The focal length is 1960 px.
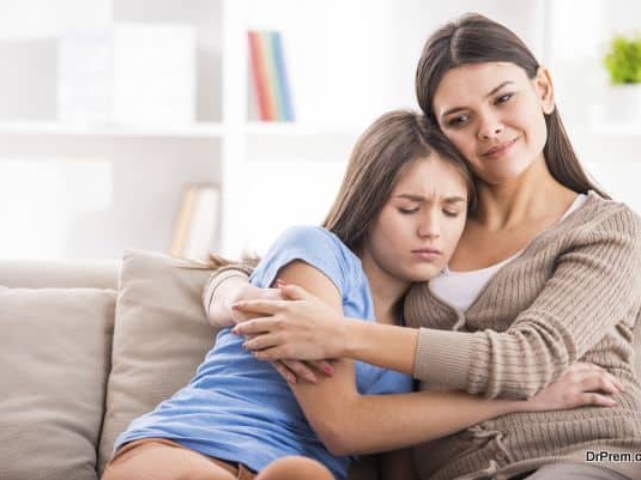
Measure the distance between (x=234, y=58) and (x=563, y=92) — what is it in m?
1.16

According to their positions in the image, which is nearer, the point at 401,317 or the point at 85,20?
the point at 401,317

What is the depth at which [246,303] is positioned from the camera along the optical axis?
307 centimetres

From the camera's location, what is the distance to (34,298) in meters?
3.96

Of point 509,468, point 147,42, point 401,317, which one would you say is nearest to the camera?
point 509,468

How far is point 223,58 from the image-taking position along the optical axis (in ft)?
20.7

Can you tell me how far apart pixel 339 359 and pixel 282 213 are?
3.88 m

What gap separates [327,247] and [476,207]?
53 cm

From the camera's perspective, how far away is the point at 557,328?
3006 mm

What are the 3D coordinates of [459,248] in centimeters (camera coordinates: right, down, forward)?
(25, 2, 360)

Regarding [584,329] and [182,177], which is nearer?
[584,329]

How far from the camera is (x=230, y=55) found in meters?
6.23

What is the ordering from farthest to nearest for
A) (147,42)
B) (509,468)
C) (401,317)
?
1. (147,42)
2. (401,317)
3. (509,468)

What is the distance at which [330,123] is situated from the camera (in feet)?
21.4

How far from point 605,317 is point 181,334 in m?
1.04

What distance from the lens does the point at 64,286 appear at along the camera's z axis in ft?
13.8

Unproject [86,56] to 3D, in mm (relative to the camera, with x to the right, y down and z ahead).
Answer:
(-739, -580, 6207)

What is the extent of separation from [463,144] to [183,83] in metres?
2.90

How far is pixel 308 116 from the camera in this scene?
6.82 m

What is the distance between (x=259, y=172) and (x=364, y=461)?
335 cm

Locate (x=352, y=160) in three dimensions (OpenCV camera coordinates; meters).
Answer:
(0.06, -0.14, 3.53)

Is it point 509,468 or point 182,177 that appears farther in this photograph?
point 182,177

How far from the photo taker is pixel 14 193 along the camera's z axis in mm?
6668
